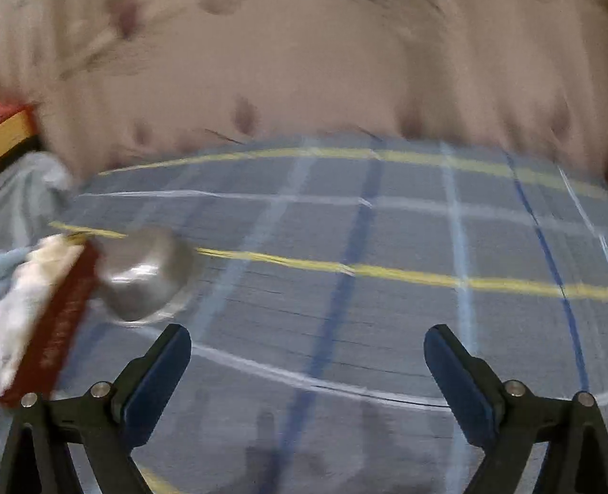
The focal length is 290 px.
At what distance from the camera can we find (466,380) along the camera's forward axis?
70mm

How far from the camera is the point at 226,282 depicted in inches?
10.34

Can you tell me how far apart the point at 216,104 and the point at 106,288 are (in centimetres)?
38.1

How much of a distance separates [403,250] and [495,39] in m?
0.34

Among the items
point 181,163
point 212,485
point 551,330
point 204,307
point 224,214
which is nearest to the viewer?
point 212,485

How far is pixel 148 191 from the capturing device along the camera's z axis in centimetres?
45.2

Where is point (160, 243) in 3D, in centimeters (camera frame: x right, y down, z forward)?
(-13.6, -0.3, 25.5)

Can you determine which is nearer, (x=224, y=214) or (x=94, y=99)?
(x=224, y=214)

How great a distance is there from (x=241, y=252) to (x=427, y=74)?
0.35m

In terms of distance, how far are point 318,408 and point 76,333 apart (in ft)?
0.83

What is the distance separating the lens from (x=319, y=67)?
0.38 metres

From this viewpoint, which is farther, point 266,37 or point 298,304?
point 266,37

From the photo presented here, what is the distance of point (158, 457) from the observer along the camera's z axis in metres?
0.14

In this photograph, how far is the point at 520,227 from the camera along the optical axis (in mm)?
254

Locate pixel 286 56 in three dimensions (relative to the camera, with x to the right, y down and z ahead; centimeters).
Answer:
(-2.7, -29.2, 38.2)

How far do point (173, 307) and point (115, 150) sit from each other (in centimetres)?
59.8

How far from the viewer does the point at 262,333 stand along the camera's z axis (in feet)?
0.70

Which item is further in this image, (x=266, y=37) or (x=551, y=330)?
(x=266, y=37)

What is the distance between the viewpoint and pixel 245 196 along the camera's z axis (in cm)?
37.8

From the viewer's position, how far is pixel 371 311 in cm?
21.5

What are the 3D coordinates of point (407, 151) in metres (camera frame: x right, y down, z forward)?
(0.149, -0.137, 0.389)

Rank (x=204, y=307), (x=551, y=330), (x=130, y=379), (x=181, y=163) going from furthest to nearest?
(x=181, y=163) → (x=204, y=307) → (x=551, y=330) → (x=130, y=379)

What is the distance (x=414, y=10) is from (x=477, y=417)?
1.429ft
